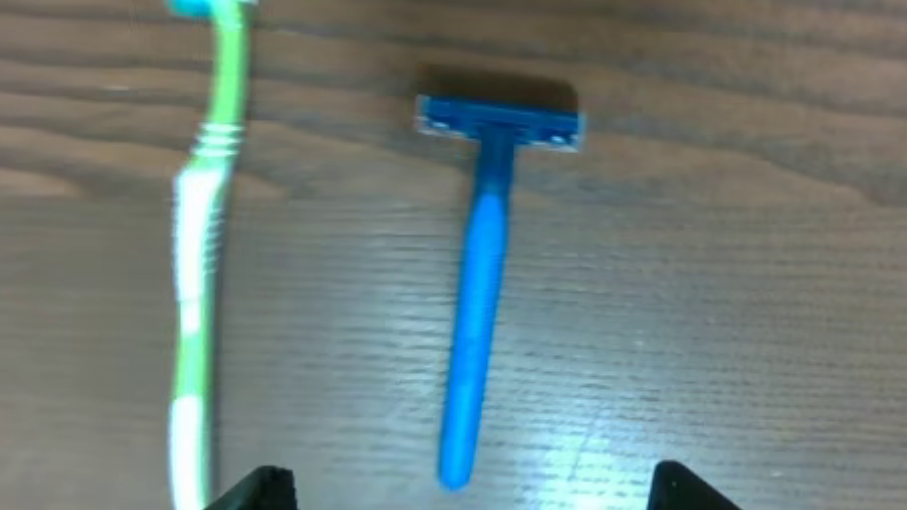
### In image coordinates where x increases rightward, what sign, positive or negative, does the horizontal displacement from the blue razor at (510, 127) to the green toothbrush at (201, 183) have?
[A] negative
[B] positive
[A]

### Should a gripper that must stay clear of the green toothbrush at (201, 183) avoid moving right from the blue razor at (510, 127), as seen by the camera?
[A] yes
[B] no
[B]

